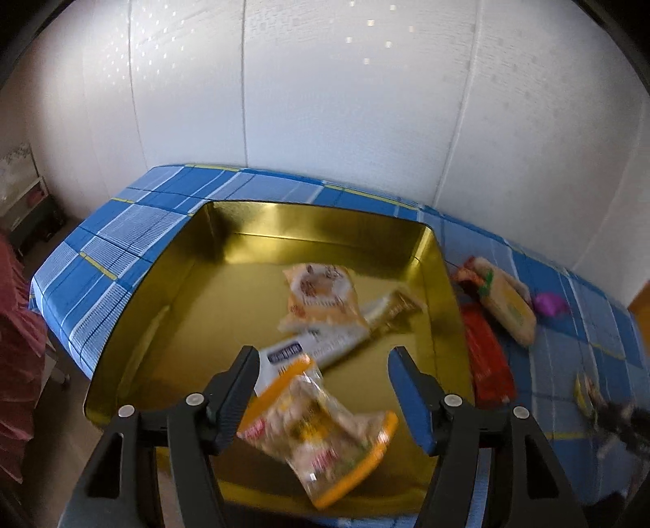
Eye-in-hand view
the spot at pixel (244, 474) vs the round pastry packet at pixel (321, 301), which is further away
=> the round pastry packet at pixel (321, 301)
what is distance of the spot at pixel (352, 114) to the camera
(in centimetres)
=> 33.5 cm
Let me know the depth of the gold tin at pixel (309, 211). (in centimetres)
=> 26.7 cm
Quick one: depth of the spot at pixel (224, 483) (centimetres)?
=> 12.4 cm
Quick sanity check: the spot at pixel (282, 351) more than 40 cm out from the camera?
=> no
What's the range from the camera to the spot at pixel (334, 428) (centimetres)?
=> 13.4 cm
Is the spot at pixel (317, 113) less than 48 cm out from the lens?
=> yes
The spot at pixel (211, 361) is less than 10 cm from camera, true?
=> no
